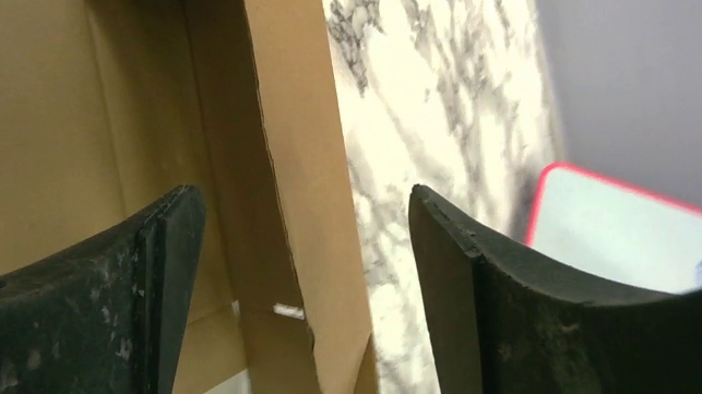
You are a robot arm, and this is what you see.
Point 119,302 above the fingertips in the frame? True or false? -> False.
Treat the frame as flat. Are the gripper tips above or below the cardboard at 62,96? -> Below.
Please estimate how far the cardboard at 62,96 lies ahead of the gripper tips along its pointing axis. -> Approximately 6.6cm.
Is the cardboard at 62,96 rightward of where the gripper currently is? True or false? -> False
